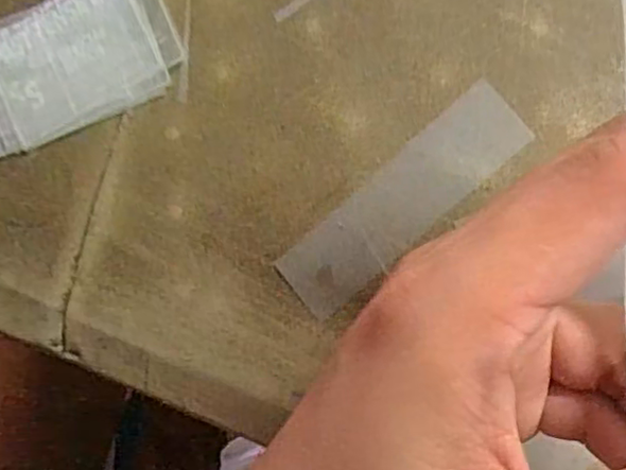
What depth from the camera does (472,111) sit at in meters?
0.214

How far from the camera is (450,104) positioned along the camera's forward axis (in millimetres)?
216

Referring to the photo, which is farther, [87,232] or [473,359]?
[87,232]

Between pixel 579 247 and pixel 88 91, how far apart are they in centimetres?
18.7

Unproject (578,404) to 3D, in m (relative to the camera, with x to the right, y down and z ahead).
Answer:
(0.061, 0.039, 0.145)

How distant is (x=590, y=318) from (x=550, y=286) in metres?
0.040

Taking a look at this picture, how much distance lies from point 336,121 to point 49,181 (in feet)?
0.331

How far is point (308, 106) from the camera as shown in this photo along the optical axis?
228 mm

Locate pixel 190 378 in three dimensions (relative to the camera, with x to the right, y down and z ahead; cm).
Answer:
(-4.1, 5.0, 23.7)

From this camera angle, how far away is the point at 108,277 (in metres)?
0.245

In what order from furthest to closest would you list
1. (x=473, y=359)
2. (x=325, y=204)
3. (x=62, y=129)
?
1. (x=62, y=129)
2. (x=325, y=204)
3. (x=473, y=359)

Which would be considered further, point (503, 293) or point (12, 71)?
point (12, 71)

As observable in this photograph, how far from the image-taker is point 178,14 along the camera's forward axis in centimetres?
23.9

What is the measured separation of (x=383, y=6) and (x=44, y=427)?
78.5cm

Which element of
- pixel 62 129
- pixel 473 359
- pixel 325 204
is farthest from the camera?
pixel 62 129

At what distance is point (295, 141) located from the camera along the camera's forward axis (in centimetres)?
22.9

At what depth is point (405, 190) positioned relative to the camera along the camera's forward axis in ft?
0.711

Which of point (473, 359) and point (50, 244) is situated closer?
point (473, 359)

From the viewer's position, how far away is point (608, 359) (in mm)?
139

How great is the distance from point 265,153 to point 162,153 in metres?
0.035

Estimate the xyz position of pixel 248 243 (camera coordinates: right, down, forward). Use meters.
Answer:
(-0.020, 0.004, 0.231)

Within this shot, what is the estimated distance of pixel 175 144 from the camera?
0.781 feet

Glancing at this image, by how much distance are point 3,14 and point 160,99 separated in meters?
0.064
